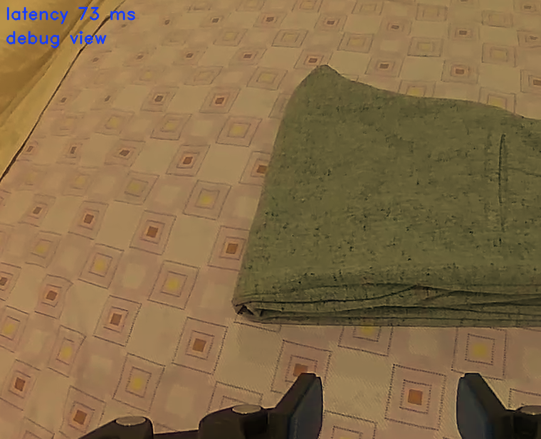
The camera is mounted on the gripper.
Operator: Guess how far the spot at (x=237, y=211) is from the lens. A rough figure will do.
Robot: about 0.45m
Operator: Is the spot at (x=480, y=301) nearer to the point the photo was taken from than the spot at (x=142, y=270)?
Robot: yes
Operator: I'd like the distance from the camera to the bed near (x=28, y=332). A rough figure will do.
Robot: about 0.43m
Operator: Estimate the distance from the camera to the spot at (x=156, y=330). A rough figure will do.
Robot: about 0.39m
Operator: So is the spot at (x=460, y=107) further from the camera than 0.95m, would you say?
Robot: no
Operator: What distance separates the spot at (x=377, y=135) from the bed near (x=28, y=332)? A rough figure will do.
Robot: about 0.34m
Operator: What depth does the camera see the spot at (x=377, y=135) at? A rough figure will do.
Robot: about 0.44m
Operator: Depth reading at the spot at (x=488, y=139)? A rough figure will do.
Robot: about 0.40m
